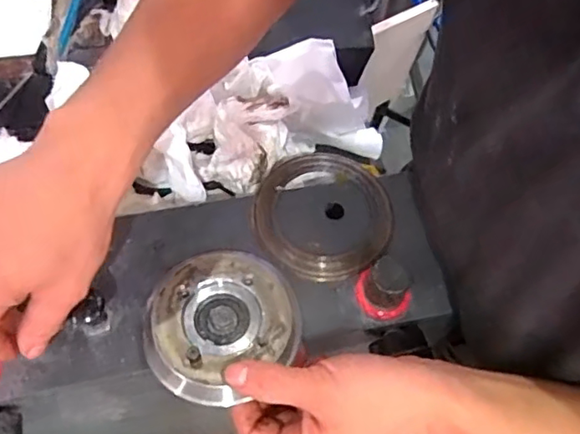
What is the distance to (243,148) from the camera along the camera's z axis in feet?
1.515

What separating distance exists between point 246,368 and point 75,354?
0.116m

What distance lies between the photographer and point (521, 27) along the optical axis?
0.287 metres

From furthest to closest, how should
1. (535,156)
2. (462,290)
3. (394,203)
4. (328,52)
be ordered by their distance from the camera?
(328,52) > (394,203) > (462,290) > (535,156)

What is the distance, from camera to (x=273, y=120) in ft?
1.540

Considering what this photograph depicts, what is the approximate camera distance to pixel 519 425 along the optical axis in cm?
31.4

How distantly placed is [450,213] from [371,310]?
0.288 ft

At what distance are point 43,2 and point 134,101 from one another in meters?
0.271

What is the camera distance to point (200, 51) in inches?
13.22

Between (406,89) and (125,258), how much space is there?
2.576ft

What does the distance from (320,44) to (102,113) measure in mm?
240

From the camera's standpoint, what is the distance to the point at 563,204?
27.9 centimetres

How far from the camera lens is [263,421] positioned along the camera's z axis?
360mm

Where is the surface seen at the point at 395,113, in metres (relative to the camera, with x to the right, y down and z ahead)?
(0.198, -0.195, 1.091)

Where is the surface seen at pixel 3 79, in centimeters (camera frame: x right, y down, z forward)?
(-23.8, -11.4, 48.4)

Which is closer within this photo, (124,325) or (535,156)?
(535,156)

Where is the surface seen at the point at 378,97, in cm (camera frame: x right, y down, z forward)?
(16.1, -21.8, 105.9)

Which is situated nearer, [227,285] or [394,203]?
[227,285]

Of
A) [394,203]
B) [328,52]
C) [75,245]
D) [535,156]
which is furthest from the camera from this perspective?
[328,52]

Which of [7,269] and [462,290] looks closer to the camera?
[7,269]

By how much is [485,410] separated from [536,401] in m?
0.030

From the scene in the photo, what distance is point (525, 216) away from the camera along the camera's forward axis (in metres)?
0.299

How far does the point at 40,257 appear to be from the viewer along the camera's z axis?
11.71 inches
